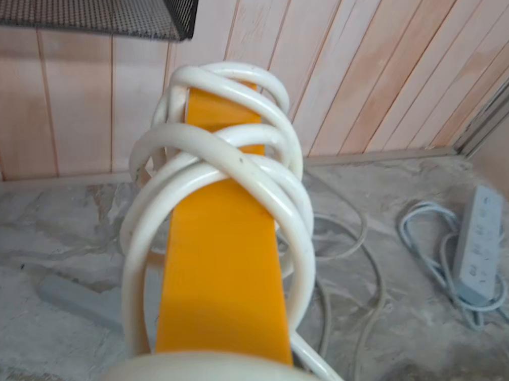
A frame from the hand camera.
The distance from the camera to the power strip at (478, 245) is 0.483 m.
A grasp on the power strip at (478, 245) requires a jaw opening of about 0.063 m.
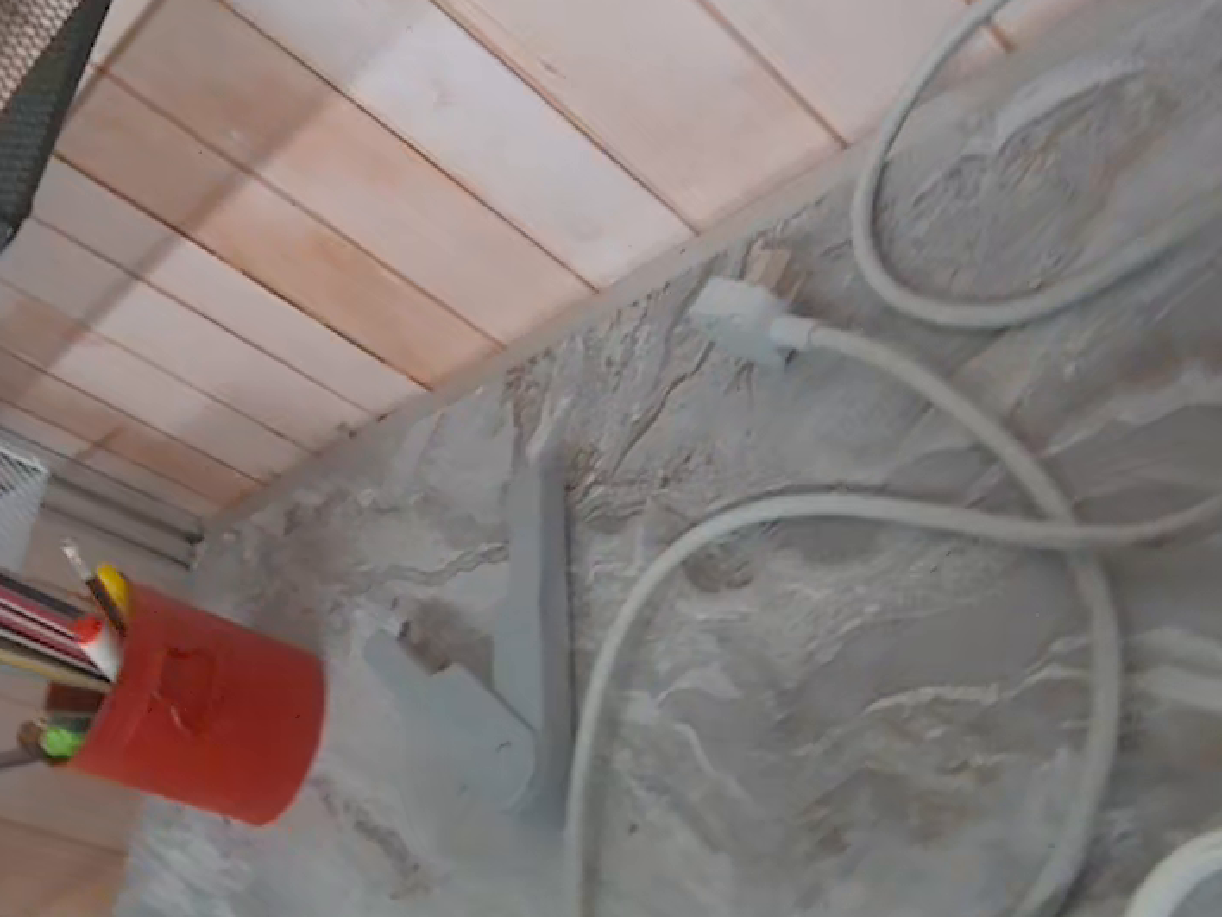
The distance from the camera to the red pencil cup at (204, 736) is 0.566 m.
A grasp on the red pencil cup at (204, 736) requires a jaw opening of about 0.108 m.
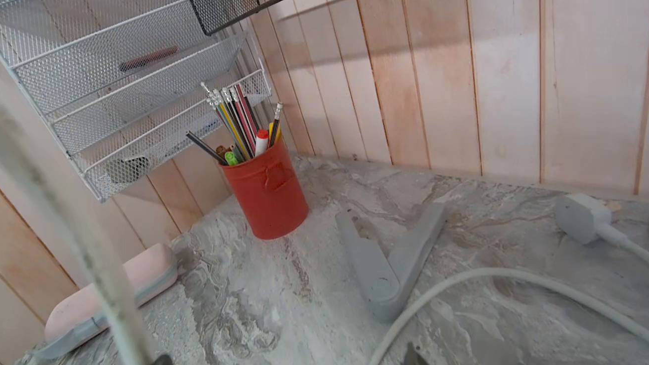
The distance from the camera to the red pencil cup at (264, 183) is 0.433 m.
